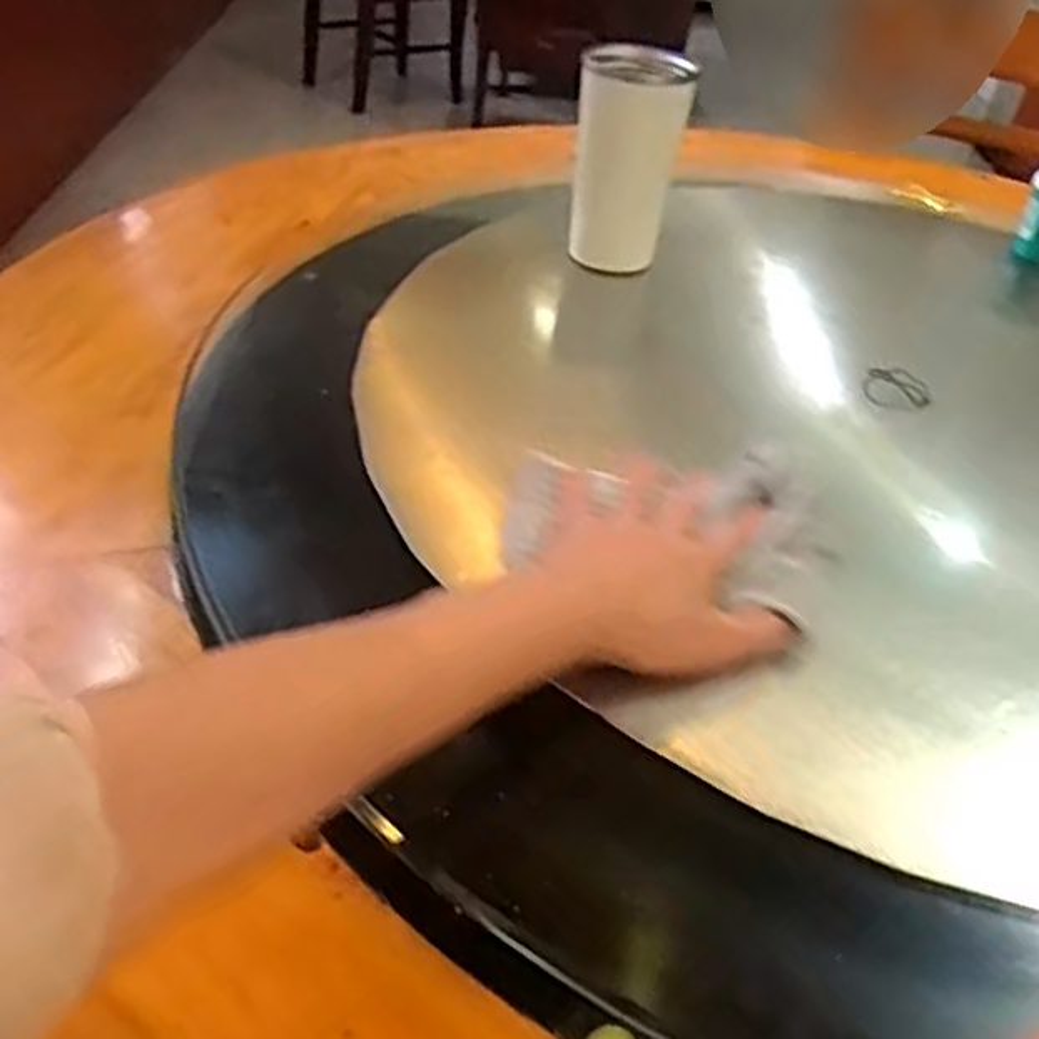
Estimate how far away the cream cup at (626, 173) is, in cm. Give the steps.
Endpoints: (643, 45), (606, 273)
True size ≈ 18.3 cm
Apparent size = √((643 - 606)² + (273 - 45)²) = 231 px
Focal length ≈ 1010 px
Distance = focal length · true size / apparent size = 1010 · 18.3 / 231 = 80.0 cm
